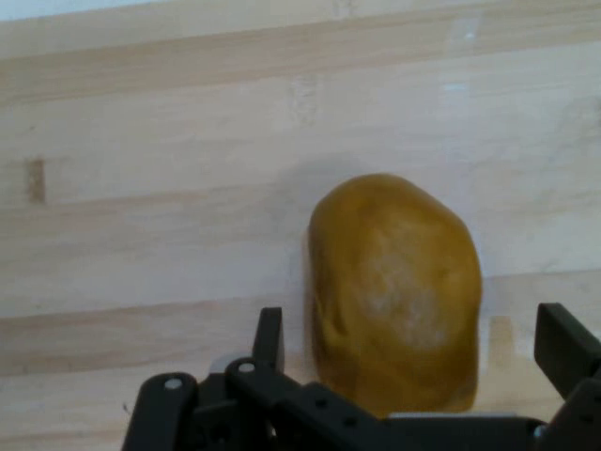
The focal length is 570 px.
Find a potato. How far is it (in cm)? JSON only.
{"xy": [394, 292], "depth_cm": 18.1}
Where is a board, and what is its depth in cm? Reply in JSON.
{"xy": [141, 189], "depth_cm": 25.1}
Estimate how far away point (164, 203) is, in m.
0.249
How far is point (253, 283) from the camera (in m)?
0.239
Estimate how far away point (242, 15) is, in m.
0.264
